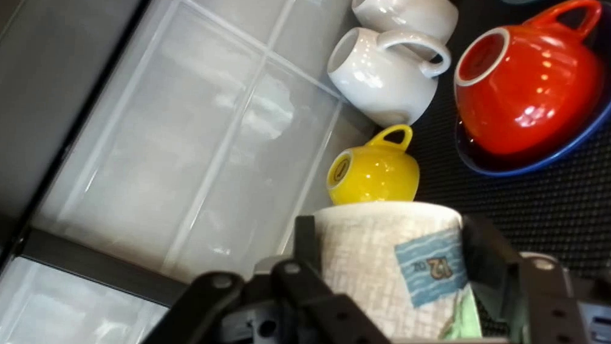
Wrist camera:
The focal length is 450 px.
depth to the spot at pixel (241, 194) (centimetres) ... 47.1
the cup seen at (356, 277) range from camera (centimetres) ... 14.4
proximity winner the spot at pixel (551, 50) vs the spot at pixel (143, 29) ... spot at pixel (551, 50)
real distance the cup seen at (356, 277) to the spot at pixel (551, 50) (centimetres) ... 22.5
line length the spot at pixel (241, 194) to the spot at pixel (441, 182) (centimetres) ... 20.5
closer one (the spot at pixel (132, 98), the spot at pixel (429, 230)) ... spot at pixel (429, 230)
